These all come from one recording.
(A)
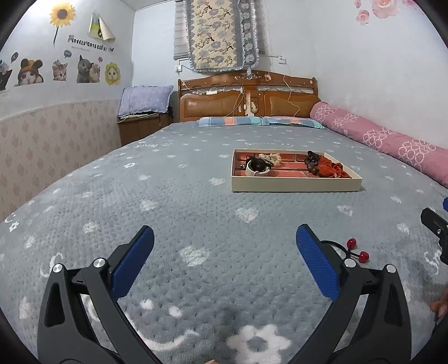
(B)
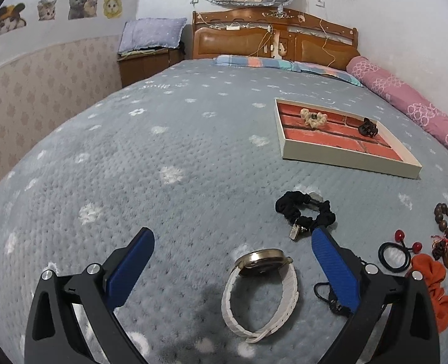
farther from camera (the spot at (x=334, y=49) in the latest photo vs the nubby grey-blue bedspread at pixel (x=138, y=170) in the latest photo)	The spot at (x=334, y=49) in the latest photo.
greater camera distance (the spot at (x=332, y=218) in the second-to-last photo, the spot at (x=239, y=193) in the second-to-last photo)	The spot at (x=239, y=193) in the second-to-last photo.
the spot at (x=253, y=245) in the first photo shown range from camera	0.22m.
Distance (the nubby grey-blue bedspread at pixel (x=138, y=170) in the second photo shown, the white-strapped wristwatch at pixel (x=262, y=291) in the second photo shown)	0.23m.
